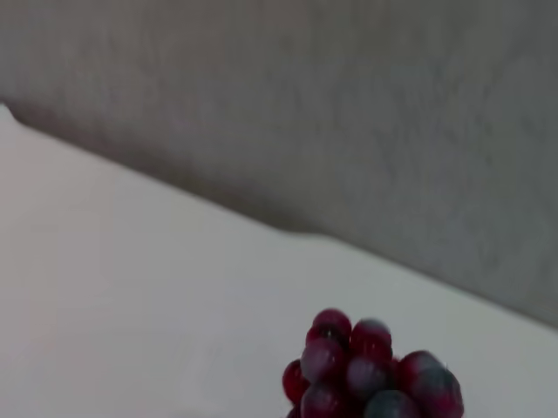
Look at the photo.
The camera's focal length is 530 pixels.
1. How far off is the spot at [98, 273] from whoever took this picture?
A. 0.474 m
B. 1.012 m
A
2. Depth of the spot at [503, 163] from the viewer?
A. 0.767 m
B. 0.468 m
B
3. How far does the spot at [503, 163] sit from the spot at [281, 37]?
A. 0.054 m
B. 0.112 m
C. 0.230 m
C
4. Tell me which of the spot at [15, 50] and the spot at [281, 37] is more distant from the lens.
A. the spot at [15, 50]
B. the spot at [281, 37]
A
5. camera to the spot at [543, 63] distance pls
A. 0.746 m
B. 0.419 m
B
